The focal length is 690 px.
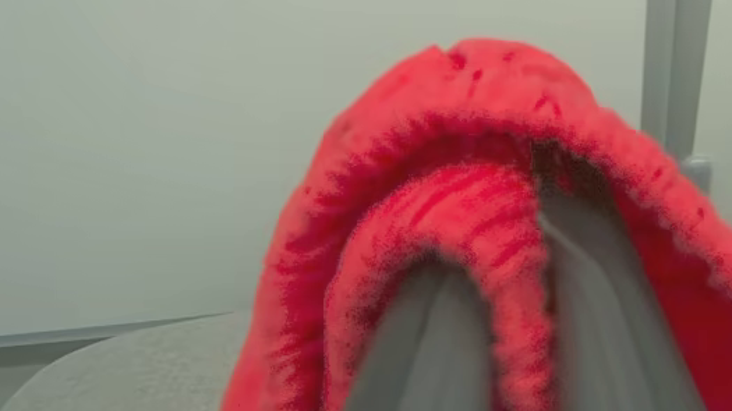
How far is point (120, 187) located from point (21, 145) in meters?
0.10

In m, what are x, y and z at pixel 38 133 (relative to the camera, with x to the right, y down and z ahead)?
(-0.326, -0.078, 0.756)

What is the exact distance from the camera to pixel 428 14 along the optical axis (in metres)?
0.66

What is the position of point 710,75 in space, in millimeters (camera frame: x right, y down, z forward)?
(339, -123, 617)

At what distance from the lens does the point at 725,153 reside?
26.77 inches

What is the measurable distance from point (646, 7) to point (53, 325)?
2.583ft

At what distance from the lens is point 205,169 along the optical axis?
2.577 feet

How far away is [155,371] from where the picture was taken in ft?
1.71

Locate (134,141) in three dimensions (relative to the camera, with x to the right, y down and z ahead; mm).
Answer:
(-235, -70, 762)

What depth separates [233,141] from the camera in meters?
0.76

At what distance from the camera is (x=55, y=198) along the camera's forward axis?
0.81m

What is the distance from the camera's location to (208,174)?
0.79 metres

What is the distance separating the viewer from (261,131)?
2.465ft

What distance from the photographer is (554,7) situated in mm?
626
